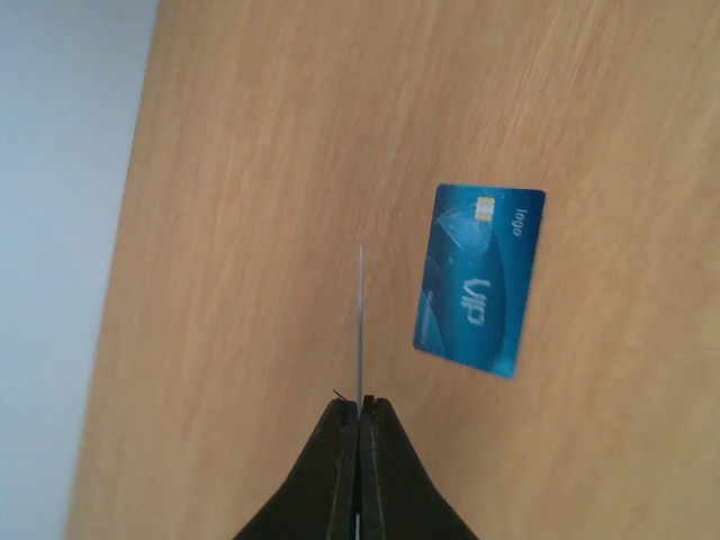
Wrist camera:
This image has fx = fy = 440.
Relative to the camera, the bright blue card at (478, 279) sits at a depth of 0.205 m.
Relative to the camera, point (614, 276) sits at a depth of 0.171 m.
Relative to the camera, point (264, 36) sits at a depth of 0.306 m.
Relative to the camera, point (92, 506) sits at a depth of 0.478 m.
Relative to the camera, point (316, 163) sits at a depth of 0.272 m.
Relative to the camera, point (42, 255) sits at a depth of 0.411 m.
